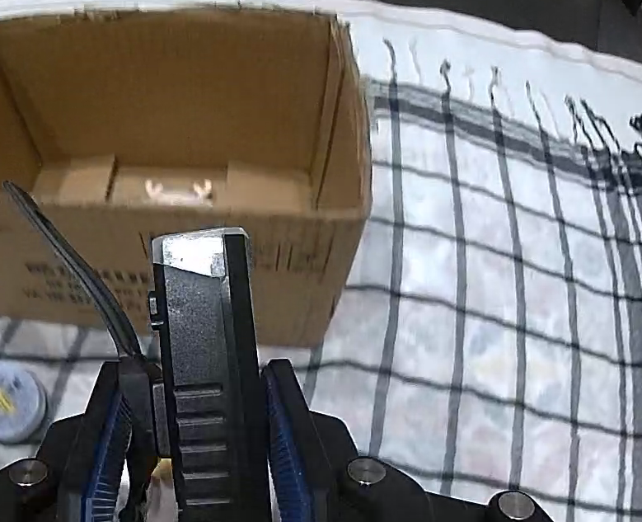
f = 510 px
Relative to the camera, is the spot at pixel <609, 306> nearer than the spot at pixel <273, 14>?
No.
I want to know how far the spot at pixel <497, 238> is from the camera. (in centimeters) Roughly is fine. Number only.
40
I want to know how far the spot at pixel <499, 510> is from the spot at pixel <259, 399>. (in centimeters) Roughly is fine. Number only.
6
The spot at pixel <522, 443> is how far from the camera? (in centimeters) Roughly is fine. Number only.
31
Depth of the spot at pixel <259, 399> from the viewer? (in centimeters) Roughly is fine. Number only.
11
